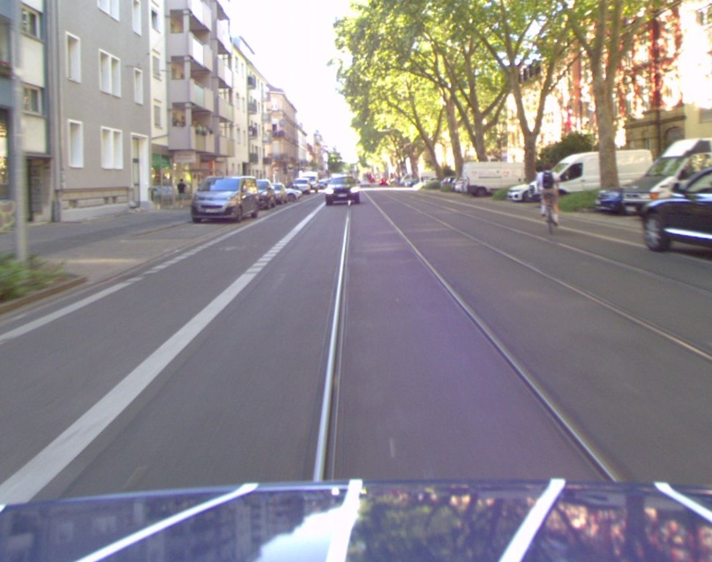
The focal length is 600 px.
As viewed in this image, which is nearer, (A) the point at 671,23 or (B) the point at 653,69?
(A) the point at 671,23

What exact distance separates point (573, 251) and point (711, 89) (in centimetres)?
2848

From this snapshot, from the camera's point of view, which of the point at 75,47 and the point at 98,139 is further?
the point at 98,139

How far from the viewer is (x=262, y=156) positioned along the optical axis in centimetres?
6936

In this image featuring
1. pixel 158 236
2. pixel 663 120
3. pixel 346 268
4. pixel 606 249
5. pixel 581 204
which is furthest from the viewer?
pixel 663 120

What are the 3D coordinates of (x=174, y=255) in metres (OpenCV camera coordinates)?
(-4.53, -0.71, 14.94)

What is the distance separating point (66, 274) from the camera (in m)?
11.7

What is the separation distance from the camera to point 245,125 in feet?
188

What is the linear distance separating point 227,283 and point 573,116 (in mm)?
51262

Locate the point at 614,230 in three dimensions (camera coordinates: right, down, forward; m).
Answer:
(8.06, -1.67, 18.59)

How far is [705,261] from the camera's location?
38.3 ft

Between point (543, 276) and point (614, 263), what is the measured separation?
2.28 meters

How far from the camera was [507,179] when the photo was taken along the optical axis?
40626 mm

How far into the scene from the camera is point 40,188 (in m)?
20.7

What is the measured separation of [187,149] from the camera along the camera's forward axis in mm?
37039

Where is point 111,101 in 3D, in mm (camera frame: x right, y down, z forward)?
(-10844, -7959, 25415)

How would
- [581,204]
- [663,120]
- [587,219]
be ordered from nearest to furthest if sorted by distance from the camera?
[587,219], [581,204], [663,120]

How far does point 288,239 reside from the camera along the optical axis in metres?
16.8

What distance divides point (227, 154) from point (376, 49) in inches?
601

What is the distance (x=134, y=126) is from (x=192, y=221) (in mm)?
7824

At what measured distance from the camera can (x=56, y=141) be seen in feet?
68.5

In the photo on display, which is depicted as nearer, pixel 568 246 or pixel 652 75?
pixel 568 246

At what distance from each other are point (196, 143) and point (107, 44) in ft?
33.2
